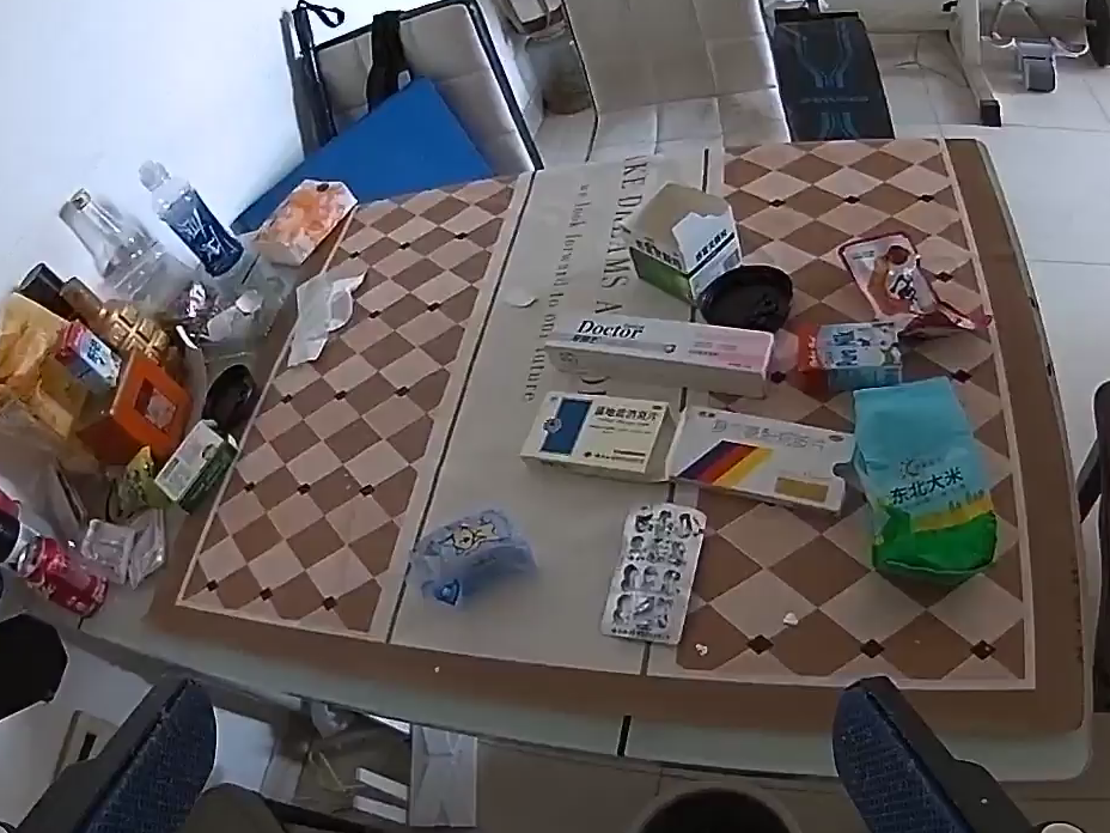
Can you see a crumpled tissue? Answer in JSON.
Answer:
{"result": true}
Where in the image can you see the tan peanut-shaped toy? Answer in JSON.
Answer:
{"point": null}
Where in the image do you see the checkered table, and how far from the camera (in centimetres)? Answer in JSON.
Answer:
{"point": [315, 533], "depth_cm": 69}
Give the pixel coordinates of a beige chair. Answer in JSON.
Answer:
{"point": [672, 16]}
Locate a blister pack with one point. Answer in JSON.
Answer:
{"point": [653, 575]}
